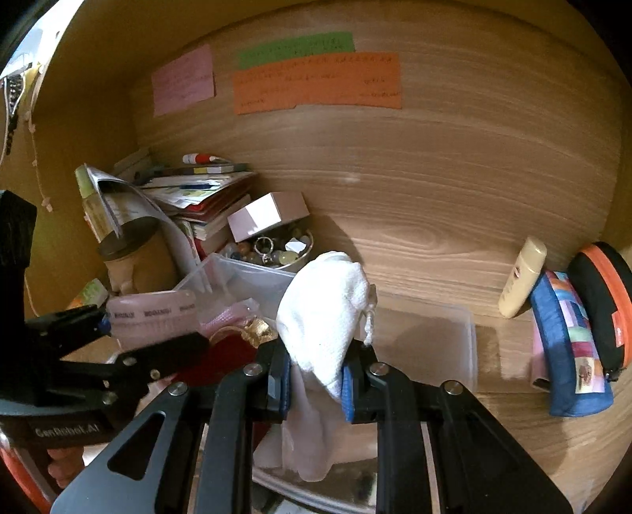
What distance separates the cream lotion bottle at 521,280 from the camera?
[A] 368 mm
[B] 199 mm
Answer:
[B] 199 mm
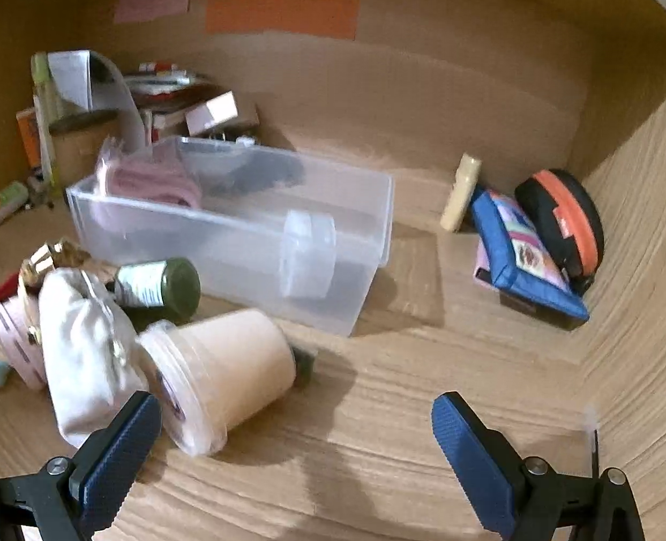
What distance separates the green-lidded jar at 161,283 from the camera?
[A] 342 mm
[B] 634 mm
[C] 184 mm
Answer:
[C] 184 mm
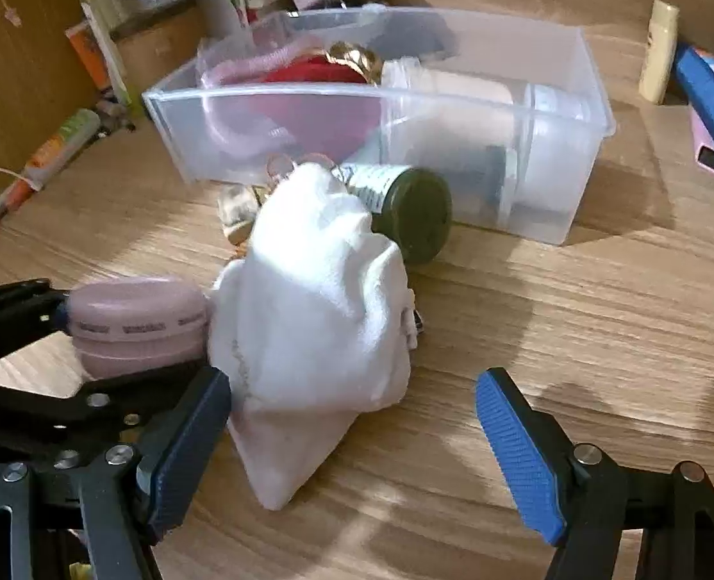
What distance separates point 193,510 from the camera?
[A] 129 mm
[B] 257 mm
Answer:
[A] 129 mm
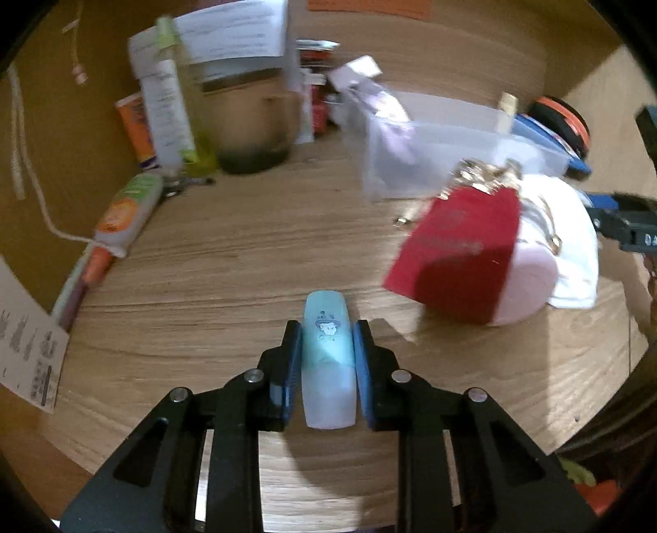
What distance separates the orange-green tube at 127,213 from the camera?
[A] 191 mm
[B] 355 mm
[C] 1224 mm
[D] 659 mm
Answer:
[A] 191 mm
